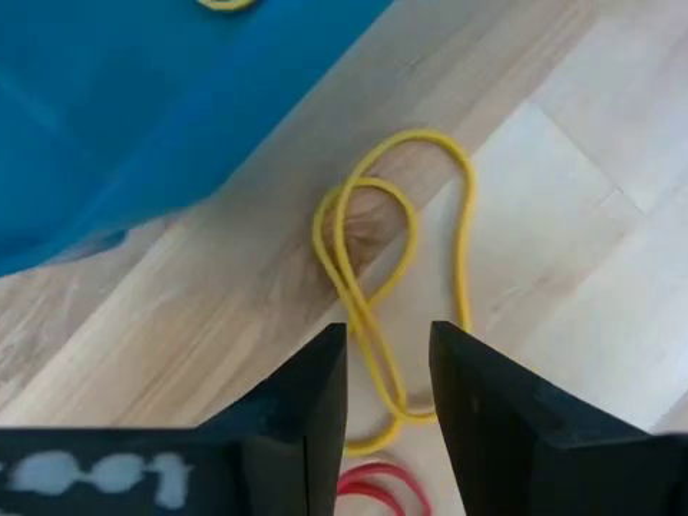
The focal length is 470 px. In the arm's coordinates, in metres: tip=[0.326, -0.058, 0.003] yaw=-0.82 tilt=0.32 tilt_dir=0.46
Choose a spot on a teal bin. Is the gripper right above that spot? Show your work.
Teal bin: pixel (85, 108)
Going straight down, the gripper lands at: (385, 334)
Offset right in the image ≈ -0.073 m
Offset up in the image ≈ 0.056 m
Image right, in the arm's axes = (cos(yaw), sin(yaw)) = (cos(-0.82), sin(-0.82)) = (0.682, -0.731)
Image up, in the arm's axes = (-sin(yaw), cos(yaw)) = (0.731, 0.682)
Move = offset right * image right + offset up * image up = -0.073 * (0.682, -0.731) + 0.056 * (0.731, 0.682) = (-0.009, 0.092) m
Target = tip + move = (0.326, -0.058) + (-0.009, 0.092) = (0.317, 0.034) m
Distance to move = sqrt((-0.009)^2 + 0.092^2) = 0.092 m
Lined up (within 0.02 m)? 0.092 >= 0.02, so no
